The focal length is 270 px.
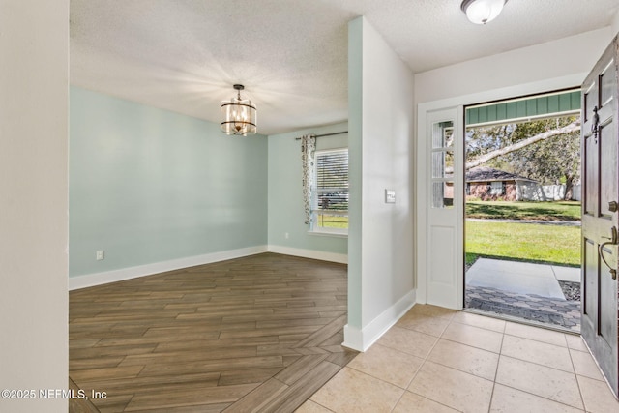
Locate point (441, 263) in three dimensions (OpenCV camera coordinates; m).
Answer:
(1.43, 0.62, 2.93)

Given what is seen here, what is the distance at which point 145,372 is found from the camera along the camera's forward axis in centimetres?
181

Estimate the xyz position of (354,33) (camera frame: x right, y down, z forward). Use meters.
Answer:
(0.35, -1.36, 2.12)

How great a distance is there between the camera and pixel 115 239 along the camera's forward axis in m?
3.84

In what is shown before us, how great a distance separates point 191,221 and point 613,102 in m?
5.07

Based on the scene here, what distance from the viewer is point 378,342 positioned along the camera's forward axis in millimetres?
2205

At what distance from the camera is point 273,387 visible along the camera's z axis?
5.49 ft

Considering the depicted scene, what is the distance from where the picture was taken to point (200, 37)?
7.68ft

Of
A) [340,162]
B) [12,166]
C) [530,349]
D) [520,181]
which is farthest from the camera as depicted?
[520,181]

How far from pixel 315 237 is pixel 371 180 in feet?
10.7

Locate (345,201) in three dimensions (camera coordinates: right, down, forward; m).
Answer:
(0.70, -0.09, 5.18)

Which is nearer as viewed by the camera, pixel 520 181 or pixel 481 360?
pixel 481 360

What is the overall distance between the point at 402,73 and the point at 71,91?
4043 mm

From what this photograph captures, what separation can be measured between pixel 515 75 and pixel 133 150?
481 cm

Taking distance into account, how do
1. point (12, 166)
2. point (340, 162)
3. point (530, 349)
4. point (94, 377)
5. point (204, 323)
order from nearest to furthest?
1. point (12, 166)
2. point (94, 377)
3. point (530, 349)
4. point (204, 323)
5. point (340, 162)

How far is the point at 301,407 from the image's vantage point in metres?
1.51

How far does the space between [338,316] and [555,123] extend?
689 cm

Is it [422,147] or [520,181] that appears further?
[520,181]

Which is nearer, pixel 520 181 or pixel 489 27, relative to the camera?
pixel 489 27

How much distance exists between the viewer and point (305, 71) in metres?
2.98

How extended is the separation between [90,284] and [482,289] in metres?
5.27

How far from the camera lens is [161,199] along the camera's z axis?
4.32 metres

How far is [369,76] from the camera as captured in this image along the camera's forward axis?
7.17ft
